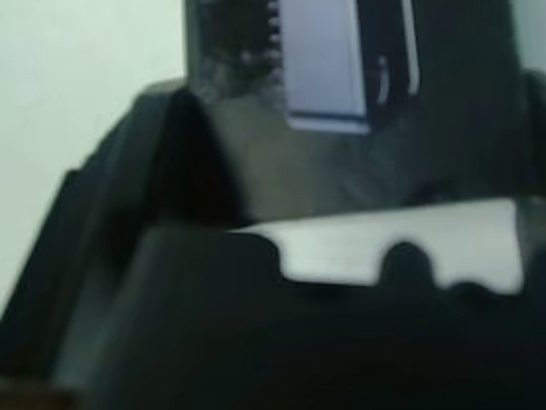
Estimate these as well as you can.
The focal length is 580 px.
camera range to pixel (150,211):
86 millimetres
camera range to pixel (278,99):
101 millimetres
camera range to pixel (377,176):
97 millimetres
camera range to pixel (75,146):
192 millimetres
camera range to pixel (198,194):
105 millimetres
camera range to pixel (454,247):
167 millimetres
